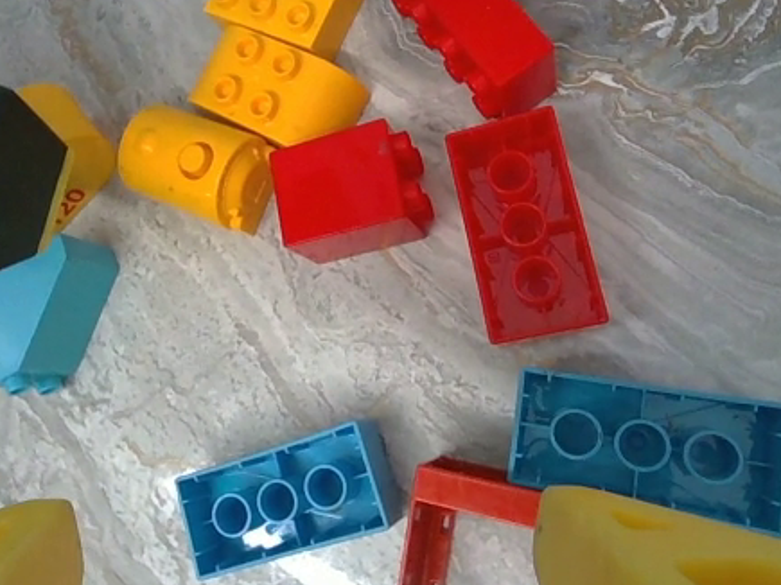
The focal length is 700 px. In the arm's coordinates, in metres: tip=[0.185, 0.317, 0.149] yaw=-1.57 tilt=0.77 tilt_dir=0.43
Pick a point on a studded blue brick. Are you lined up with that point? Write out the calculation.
Studded blue brick: pixel (697, 453)
Going straight down, the gripper lands at: (450, 478)
Offset right in the picture ≈ 0.060 m
Offset up in the picture ≈ 0.005 m
Picture right, in the arm's axes = (cos(yaw), sin(yaw)) = (cos(-1.57), sin(-1.57)) = (0.001, -1.000)
Picture up, in the arm's axes = (-sin(yaw), cos(yaw)) = (1.000, 0.001)
Move = offset right × picture right + offset up × picture up = 0.060 × (0.001, -1.000) + 0.005 × (1.000, 0.001) = (0.005, -0.060) m
New position = tip + move = (0.185, 0.317) + (0.005, -0.060) = (0.190, 0.257) m
Distance to move = √(0.005² + (-0.060)²) = 0.060 m
Lined up (within 0.02 m)? 0.060 ≥ 0.02, so no
